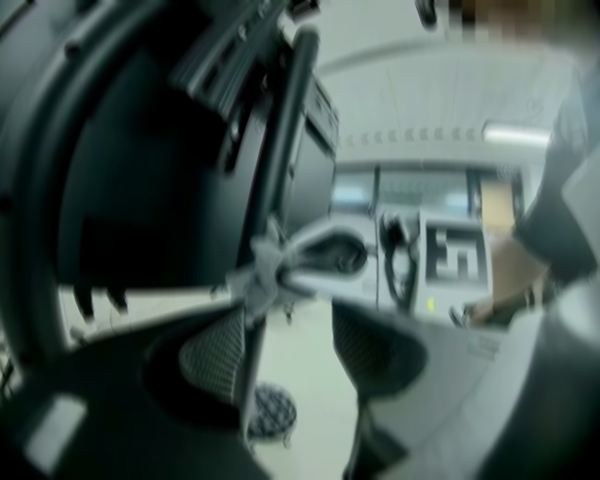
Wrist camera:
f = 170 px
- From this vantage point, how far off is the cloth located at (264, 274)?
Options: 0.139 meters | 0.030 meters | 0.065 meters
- 0.139 meters
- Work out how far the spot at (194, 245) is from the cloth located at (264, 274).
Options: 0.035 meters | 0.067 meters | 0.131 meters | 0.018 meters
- 0.131 meters
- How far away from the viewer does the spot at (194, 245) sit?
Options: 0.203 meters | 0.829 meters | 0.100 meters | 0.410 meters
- 0.203 meters
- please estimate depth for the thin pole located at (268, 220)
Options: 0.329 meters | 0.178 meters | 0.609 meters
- 0.178 meters
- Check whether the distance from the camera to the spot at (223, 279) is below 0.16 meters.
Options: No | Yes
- No
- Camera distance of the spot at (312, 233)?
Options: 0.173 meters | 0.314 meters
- 0.173 meters
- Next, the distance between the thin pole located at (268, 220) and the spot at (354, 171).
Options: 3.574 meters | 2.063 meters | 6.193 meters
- 3.574 meters
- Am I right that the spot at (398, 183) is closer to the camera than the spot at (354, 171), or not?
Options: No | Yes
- Yes
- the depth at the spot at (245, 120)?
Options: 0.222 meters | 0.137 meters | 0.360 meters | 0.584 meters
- 0.222 meters
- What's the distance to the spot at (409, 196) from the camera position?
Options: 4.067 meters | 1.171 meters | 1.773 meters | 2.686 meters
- 2.686 meters
